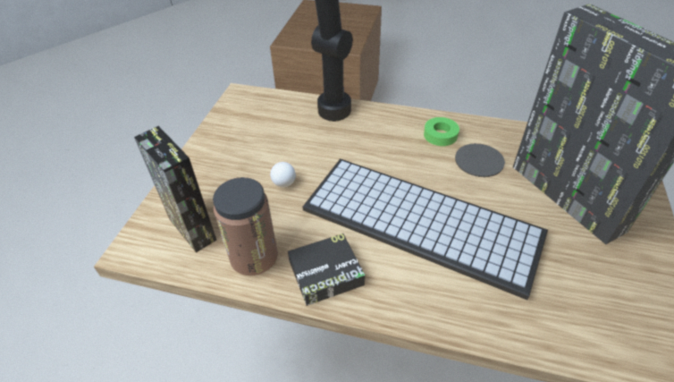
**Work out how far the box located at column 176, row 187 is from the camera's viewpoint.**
about 24 in

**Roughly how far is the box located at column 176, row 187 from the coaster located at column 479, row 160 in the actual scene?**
about 20 in

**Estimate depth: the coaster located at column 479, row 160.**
about 33 in

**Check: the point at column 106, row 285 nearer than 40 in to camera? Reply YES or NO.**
NO

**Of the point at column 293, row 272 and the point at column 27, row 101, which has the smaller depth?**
the point at column 293, row 272

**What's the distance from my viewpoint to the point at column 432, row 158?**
about 33 in

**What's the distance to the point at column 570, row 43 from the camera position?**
about 25 in

